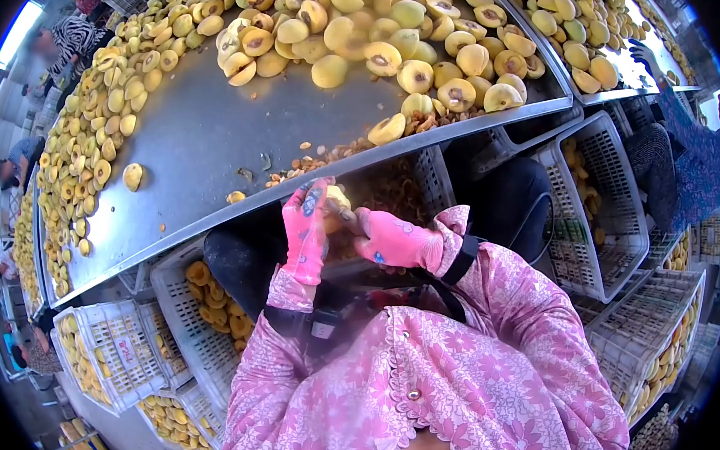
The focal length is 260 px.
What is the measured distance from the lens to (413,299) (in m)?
0.36

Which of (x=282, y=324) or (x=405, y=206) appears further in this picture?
(x=405, y=206)

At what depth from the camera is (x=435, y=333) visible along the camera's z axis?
0.871 feet

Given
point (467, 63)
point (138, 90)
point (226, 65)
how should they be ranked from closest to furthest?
point (467, 63) < point (226, 65) < point (138, 90)

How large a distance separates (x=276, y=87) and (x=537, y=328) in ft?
1.92

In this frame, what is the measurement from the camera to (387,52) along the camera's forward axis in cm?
35.7

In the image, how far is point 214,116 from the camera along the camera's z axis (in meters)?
0.46

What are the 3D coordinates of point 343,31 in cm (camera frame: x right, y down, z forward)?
(-2.8, -33.8, 35.3)

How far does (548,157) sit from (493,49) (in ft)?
1.30

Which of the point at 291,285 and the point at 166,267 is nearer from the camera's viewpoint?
the point at 291,285

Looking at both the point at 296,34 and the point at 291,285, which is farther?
the point at 296,34

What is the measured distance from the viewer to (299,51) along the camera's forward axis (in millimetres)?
397

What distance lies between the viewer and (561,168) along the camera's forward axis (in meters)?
0.53

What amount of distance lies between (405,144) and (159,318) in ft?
3.26

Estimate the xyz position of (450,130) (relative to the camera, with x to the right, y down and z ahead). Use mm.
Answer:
(136, -140, 347)

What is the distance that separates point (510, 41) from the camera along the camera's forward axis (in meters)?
0.33

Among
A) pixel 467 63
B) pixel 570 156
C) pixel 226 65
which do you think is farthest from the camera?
pixel 570 156

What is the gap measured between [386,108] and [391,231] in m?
0.24

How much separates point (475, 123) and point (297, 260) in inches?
12.83

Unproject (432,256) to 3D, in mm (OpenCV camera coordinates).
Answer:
(85, 37, 290)

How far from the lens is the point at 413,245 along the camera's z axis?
29.1cm

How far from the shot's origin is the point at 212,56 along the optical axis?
1.584ft

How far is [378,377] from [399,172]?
2.086 ft
